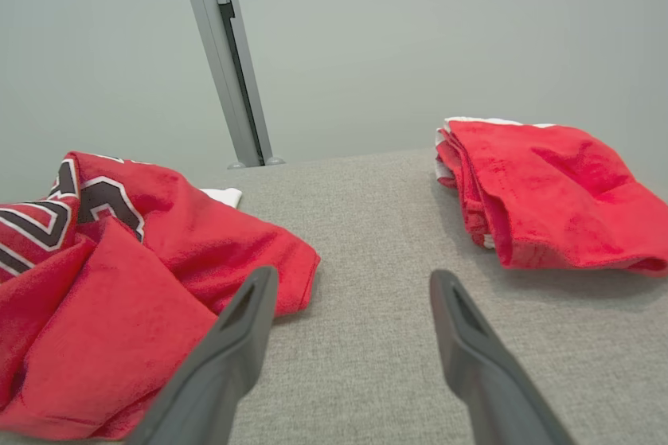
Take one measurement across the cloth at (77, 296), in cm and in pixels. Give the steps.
Physical size ≈ 14.7 cm
Opposite edges: (55, 439), (99, 156)
Apparent size = √((99 − 55)² + (439 − 156)²) = 286 px
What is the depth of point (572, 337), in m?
0.203
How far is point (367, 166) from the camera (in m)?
0.384
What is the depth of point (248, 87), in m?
0.616
